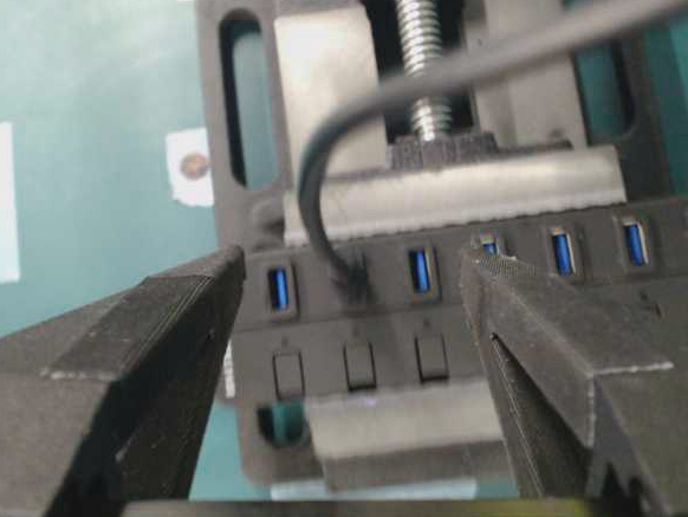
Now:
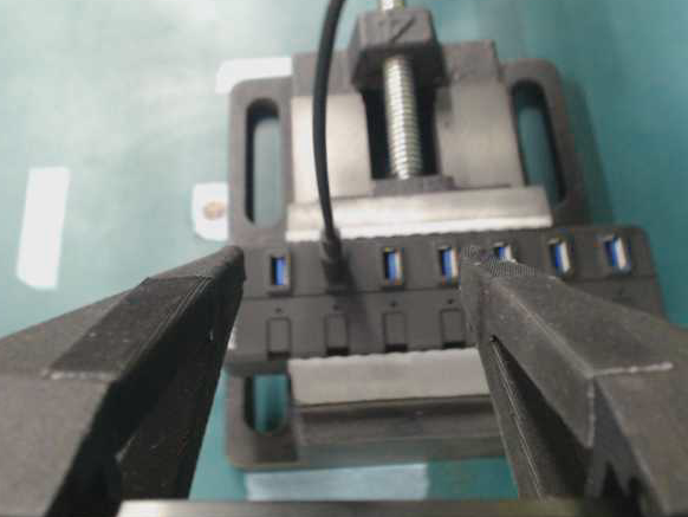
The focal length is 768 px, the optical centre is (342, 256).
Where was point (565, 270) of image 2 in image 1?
[645, 262]
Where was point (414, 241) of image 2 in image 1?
[448, 235]
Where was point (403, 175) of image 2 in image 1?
[429, 133]
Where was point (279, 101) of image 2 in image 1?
[259, 12]
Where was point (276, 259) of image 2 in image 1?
[275, 273]
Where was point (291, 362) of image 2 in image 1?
[306, 405]
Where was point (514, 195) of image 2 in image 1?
[575, 159]
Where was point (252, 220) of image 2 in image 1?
[242, 181]
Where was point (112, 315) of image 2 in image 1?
on the gripper
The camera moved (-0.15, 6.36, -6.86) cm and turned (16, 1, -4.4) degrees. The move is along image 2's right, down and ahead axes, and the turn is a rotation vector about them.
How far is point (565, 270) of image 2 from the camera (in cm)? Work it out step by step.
Match in image 1: (645, 262)
Lens distortion: small
Without the rotation = (645, 262) rotated by (-16, -1, 4.4) degrees = (633, 506)
Shift in y = 506 − 270 = 236 px
Pixels from centre = 506 − 256 = 250 px
Depth = (focal length × move down − pixels from centre × move ahead) / shift = (768 × 6.36 − 250 × (-6.86)) / 236 = (4884.48 − (-1715)) / 236 = 6599.48 / 236 = 28.0 cm
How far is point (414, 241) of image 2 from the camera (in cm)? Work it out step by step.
Match in image 1: (448, 235)
Lens distortion: small
Without the rotation = (448, 235) rotated by (-16, -1, 4.4) degrees = (431, 461)
Shift in y = 461 − 241 = 220 px
Pixels from centre = 461 − 256 = 205 px
Depth = (focal length × move down − pixels from centre × move ahead) / shift = (768 × 6.36 − 205 × (-6.86)) / 220 = (4884.48 − (-1406.3)) / 220 = 6290.78 / 220 = 28.6 cm
